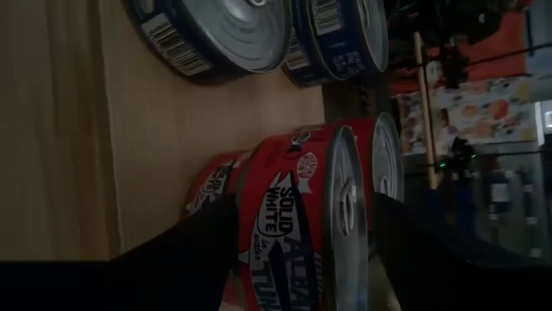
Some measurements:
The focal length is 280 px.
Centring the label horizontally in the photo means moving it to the right.
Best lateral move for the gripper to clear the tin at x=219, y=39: right.
